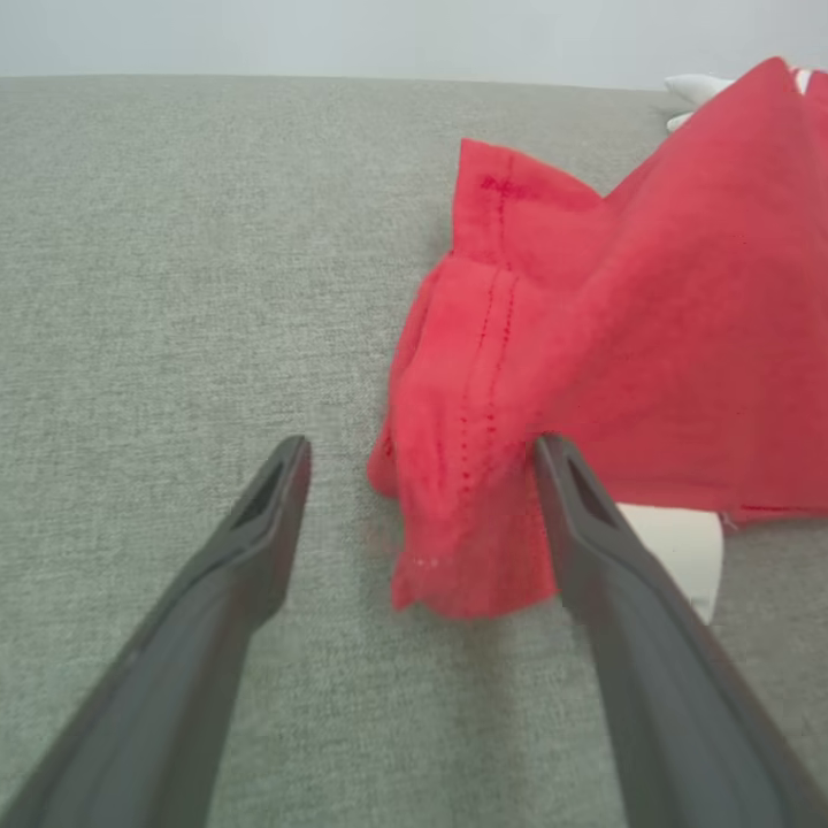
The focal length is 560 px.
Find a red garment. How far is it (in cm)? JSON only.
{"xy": [821, 329], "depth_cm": 13.6}
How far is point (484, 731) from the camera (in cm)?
11.8
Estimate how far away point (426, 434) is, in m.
0.107
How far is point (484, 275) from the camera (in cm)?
14.0
